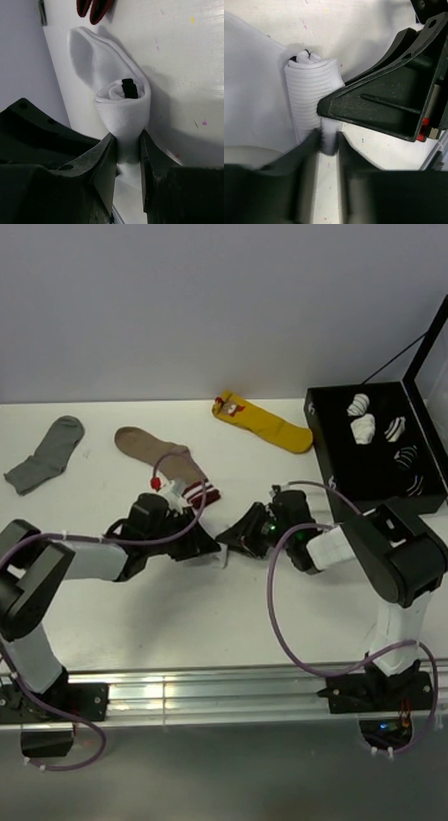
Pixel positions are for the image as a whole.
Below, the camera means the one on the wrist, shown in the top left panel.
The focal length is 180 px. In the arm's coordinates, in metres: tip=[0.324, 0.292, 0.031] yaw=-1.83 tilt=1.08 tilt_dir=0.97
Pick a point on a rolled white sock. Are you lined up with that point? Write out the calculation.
Rolled white sock: at (122, 105)
Going straight down, the gripper lands at: (149, 126)
Error right in the image ≈ 0.008 m, after correcting for the viewing angle (in raw pixels, the point is left of the landing spot)
Error up in the image ≈ 0.033 m
Image right, in the arm's axes = (cos(yaw), sin(yaw)) = (cos(-1.83), sin(-1.83)) = (-0.256, -0.967)
Image up, in the arm's axes = (-sin(yaw), cos(yaw)) = (0.967, -0.256)
Move = error right · image right + error up · image up = 0.008 · (-0.256, -0.967) + 0.033 · (0.967, -0.256) = (0.030, -0.016) m
Goal = tip + move = (0.324, 0.292) + (0.030, -0.016) = (0.354, 0.276) m
Length of the move = √(0.030² + (-0.016)²) = 0.034 m
Lined up (within 0.02 m)? 0.034 ≥ 0.02, so no
